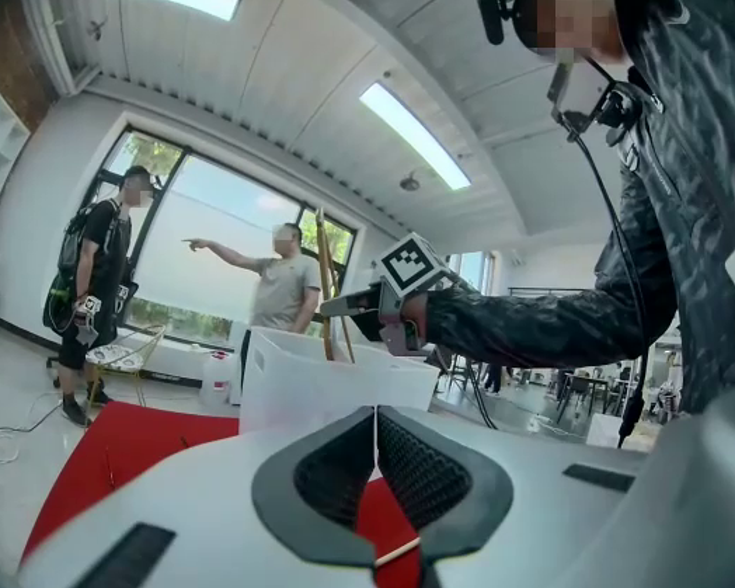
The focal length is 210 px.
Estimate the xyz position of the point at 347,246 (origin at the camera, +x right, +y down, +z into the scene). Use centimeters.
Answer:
(-33.4, -78.0, 341.1)

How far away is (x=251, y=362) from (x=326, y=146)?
8.441 feet

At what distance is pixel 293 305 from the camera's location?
1411 mm

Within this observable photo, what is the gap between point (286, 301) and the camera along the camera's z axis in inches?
54.95

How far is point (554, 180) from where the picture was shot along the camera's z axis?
160.0 centimetres

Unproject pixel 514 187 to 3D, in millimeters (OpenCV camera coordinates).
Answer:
(1633, -1216, 1944)

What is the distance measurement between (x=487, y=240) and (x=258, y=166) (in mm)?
3221

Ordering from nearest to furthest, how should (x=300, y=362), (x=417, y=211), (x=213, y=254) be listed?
(x=300, y=362), (x=213, y=254), (x=417, y=211)

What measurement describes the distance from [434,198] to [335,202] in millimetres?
1358

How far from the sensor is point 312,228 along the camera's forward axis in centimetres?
304.4

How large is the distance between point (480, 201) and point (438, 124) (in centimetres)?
121.6

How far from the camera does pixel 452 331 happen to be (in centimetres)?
26.0

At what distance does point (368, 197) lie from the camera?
117.56 inches

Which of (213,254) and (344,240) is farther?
(344,240)

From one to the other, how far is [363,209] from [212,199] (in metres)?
2.06

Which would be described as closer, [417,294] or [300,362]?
[300,362]

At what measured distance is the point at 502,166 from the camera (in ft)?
5.69

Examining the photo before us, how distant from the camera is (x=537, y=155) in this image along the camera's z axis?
1.44 m

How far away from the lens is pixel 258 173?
235.2 cm

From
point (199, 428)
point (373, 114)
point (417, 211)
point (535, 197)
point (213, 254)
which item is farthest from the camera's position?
point (417, 211)

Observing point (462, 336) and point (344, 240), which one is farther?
point (344, 240)

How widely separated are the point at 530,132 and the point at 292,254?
2.20m

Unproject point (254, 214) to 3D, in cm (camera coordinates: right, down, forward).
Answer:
(-150.3, -106.4, 256.4)
